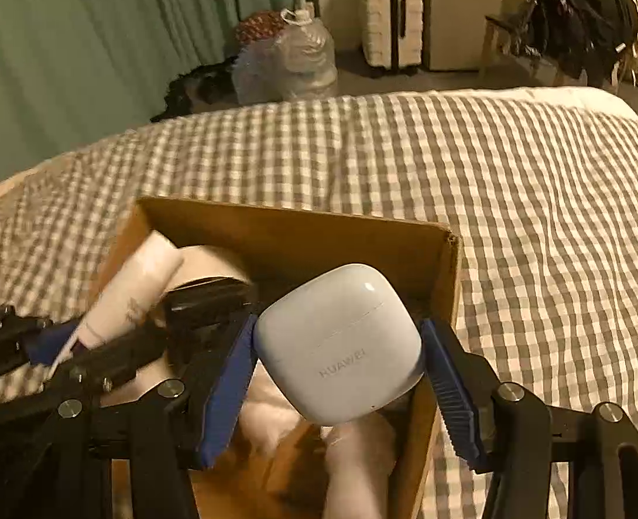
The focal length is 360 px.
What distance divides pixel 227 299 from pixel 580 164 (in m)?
0.430

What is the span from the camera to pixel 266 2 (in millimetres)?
1625

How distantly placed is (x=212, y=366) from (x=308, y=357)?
0.101ft

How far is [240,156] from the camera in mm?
402

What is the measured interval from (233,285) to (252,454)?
0.398ft

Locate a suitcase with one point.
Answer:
(392,9)

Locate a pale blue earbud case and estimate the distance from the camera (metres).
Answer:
(342,349), 0.106 metres

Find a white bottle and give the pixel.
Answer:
(360, 484)

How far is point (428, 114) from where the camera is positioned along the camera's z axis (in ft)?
1.334

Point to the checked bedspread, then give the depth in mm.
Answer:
(576, 243), 297 mm

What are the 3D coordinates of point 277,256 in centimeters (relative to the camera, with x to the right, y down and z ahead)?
(-2.9, -0.2, 25.1)

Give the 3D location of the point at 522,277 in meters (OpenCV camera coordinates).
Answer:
(0.185, 0.020, 0.290)

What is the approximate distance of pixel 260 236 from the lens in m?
0.239

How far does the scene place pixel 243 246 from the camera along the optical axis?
25.0cm

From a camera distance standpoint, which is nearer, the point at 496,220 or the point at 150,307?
the point at 150,307

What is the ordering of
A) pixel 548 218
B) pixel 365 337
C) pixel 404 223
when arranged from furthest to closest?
pixel 548 218 → pixel 404 223 → pixel 365 337

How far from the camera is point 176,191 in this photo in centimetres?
38.6

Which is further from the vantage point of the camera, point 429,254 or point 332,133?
point 332,133

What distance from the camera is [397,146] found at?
1.267 ft

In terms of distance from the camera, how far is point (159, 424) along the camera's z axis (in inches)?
2.59

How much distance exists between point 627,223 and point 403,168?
10.92 inches
